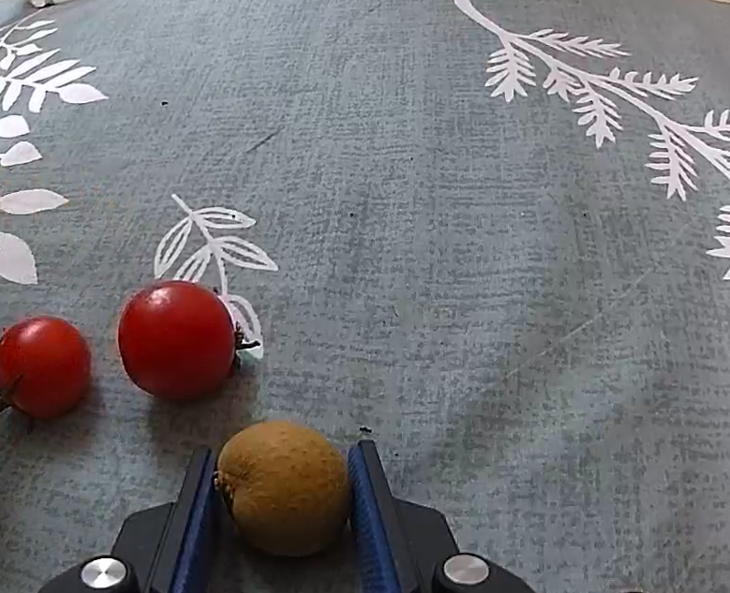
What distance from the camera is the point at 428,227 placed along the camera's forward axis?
171 millimetres

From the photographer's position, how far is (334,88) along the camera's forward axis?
22.8cm

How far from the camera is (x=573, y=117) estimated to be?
0.656 feet

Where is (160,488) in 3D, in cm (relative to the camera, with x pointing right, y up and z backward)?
(-4.7, -4.5, -12.3)

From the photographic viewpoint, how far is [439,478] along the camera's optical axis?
0.398 feet

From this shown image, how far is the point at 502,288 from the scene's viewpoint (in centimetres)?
15.4

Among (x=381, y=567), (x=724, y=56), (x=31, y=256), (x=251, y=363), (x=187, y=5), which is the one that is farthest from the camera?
(x=187, y=5)

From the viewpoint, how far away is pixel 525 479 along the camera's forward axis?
0.390 ft

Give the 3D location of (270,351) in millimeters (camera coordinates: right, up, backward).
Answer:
(-24, -14, -147)

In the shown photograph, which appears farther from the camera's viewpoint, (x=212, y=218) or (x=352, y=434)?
(x=212, y=218)

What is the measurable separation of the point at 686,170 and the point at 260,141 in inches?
6.18

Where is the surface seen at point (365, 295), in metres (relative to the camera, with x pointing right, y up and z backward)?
(0.000, 0.000, -0.157)

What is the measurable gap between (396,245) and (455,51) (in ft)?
0.395

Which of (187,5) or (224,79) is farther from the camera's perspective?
(187,5)

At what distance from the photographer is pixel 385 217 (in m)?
0.176

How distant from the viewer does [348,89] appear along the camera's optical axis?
0.227 m

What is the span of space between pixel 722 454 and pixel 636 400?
26 mm

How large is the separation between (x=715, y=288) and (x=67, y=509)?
184 millimetres

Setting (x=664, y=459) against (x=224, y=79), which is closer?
(x=664, y=459)

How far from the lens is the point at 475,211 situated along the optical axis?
17.4 centimetres

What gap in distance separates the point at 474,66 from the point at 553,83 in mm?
34

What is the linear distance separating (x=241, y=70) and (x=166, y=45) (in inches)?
2.71

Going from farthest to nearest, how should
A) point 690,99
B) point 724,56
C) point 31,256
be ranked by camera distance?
point 724,56 > point 690,99 > point 31,256
